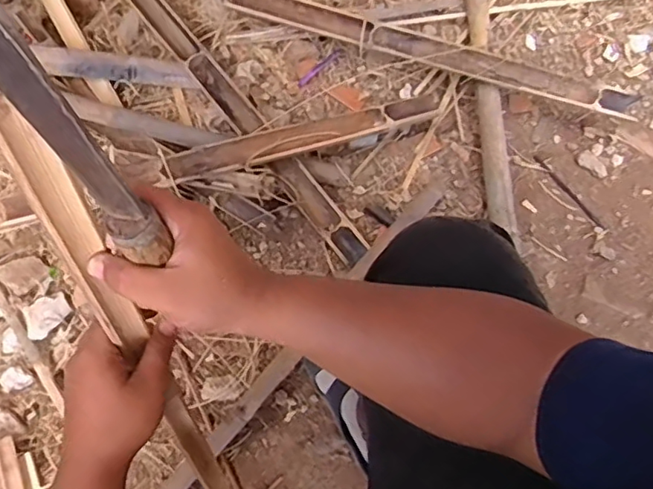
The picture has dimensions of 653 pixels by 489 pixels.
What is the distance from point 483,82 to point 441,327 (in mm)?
836

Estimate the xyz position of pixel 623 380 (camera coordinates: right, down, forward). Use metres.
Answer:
(0.200, 0.092, 0.385)

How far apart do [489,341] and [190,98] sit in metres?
0.867

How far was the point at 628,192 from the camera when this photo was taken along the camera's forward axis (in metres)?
1.135

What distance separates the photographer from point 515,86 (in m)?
1.091

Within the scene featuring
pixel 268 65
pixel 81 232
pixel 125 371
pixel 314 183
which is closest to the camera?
pixel 81 232

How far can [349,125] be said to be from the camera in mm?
1050

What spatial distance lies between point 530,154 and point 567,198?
0.374ft

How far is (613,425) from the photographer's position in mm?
388

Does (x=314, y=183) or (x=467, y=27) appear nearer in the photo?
(x=314, y=183)

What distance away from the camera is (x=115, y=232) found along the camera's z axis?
1.150ft

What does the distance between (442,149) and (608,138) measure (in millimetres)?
358

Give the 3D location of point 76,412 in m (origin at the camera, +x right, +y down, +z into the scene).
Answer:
(-0.183, 0.123, 0.418)

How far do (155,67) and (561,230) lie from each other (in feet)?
2.713

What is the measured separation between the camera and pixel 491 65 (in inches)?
42.64

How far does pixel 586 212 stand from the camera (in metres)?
1.102

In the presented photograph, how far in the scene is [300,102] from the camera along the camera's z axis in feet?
3.730

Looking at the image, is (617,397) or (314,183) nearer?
(617,397)

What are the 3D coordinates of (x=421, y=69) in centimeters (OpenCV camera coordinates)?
(19.2, -35.5, 115.6)

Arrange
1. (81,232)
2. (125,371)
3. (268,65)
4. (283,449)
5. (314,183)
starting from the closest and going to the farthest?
1. (81,232)
2. (125,371)
3. (283,449)
4. (314,183)
5. (268,65)

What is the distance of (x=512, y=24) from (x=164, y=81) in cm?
74.7

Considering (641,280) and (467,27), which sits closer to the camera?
(641,280)

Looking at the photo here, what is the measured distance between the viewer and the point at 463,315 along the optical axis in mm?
397
